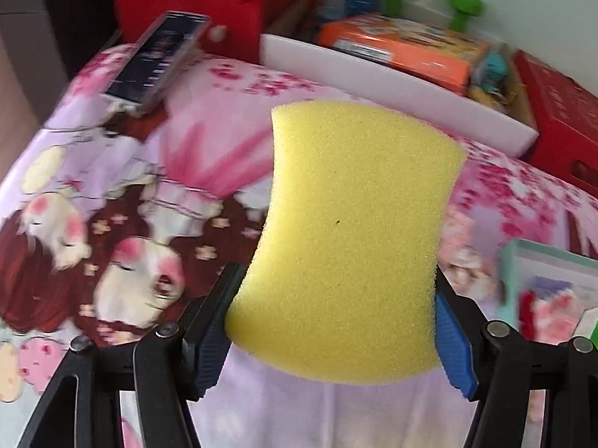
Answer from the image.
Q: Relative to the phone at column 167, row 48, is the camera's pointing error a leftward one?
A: no
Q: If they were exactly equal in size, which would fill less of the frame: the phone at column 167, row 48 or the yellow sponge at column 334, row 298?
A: the phone
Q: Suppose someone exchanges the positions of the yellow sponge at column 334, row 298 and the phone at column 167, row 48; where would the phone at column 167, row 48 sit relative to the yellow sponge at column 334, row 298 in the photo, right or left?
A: right
